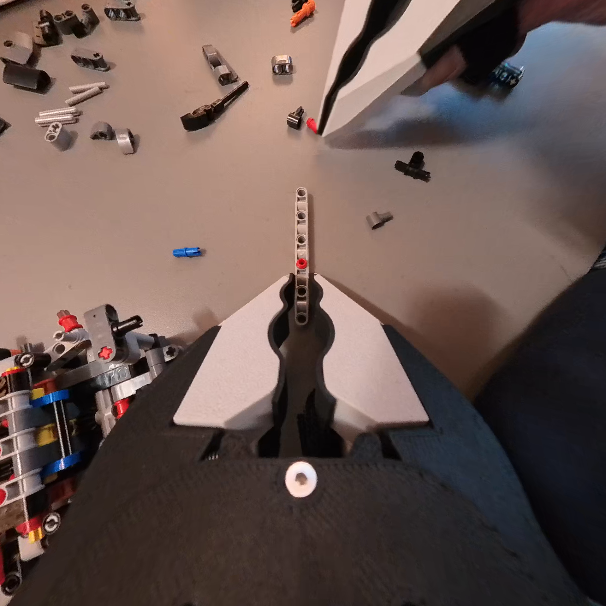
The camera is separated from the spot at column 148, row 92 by 18 cm.
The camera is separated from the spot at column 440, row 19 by 11 cm.
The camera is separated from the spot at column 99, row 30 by 19 cm.
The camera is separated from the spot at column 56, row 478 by 12 cm.
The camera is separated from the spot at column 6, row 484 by 10 cm.
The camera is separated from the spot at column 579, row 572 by 10 cm.
